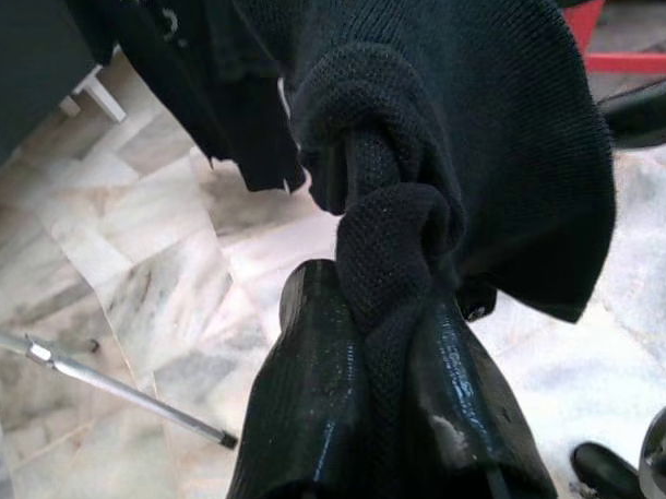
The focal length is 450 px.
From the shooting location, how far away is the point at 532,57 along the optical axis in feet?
0.31

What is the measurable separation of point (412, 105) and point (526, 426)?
0.05 meters

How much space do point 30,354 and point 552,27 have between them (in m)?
0.78

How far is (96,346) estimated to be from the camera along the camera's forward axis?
103.6 cm

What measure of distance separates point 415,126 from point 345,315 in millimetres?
33

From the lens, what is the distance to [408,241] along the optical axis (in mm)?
68

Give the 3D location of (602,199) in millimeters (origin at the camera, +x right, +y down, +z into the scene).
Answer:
(67, -13, 110)

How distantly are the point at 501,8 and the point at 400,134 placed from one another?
0.142 ft

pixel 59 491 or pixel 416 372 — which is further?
pixel 59 491

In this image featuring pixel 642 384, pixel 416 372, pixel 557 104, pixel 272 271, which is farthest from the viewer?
pixel 272 271

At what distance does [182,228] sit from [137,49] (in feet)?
1.60

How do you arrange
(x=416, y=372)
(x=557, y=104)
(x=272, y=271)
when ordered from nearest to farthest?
(x=416, y=372), (x=557, y=104), (x=272, y=271)

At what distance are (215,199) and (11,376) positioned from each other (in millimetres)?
643

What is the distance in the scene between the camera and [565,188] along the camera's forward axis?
0.11 m

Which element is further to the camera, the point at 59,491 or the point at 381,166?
the point at 59,491

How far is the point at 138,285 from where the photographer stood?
1098 millimetres

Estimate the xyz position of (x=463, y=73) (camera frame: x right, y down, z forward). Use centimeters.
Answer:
(2.9, -3.9, 9.7)

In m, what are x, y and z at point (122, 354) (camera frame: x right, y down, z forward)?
(-0.478, 0.239, 1.007)

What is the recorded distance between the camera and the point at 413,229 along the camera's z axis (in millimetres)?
69

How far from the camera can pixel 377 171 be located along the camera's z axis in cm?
7.1

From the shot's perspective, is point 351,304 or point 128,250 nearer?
point 351,304

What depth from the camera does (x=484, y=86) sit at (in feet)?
0.33

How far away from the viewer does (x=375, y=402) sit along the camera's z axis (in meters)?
0.06
